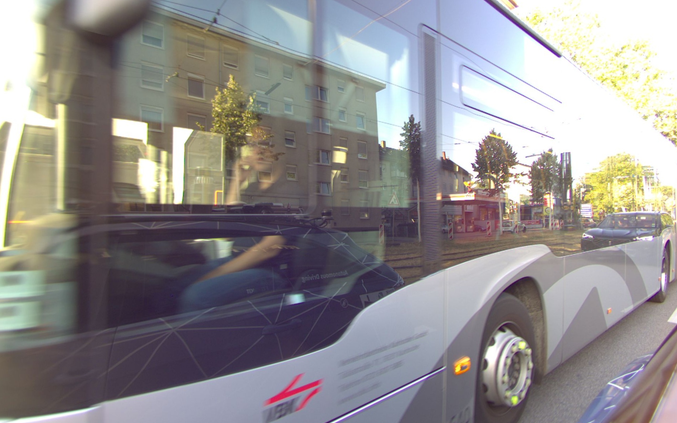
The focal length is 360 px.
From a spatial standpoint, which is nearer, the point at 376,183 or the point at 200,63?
the point at 200,63

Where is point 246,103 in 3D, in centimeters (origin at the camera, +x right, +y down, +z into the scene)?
(-29, -33, 111)

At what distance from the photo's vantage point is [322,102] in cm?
134

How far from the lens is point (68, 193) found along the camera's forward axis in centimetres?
281

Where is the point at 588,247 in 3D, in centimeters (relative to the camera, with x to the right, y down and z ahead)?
(229, 32, 331)

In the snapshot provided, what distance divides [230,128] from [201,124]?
0.27 feet

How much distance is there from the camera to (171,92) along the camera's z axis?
1.06 metres

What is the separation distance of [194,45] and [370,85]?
0.65 meters

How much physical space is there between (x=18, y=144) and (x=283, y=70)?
233 centimetres

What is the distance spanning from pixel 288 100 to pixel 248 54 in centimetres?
21

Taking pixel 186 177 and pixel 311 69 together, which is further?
pixel 311 69

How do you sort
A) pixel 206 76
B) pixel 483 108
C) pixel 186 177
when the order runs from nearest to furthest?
pixel 206 76, pixel 186 177, pixel 483 108

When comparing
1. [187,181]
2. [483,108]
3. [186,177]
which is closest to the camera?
[187,181]

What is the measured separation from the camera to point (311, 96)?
1.31 m

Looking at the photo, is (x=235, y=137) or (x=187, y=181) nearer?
(x=187, y=181)

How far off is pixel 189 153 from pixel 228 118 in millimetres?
162

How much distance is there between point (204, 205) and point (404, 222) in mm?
2072

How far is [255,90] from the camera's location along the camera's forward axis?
3.75 feet

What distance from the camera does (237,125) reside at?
3.65 ft

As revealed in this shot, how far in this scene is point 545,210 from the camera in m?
7.62

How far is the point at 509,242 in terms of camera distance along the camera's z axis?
14.5ft

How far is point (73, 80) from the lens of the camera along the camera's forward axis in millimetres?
1555

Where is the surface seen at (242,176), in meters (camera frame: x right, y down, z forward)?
(-0.31, -0.11, 1.16)
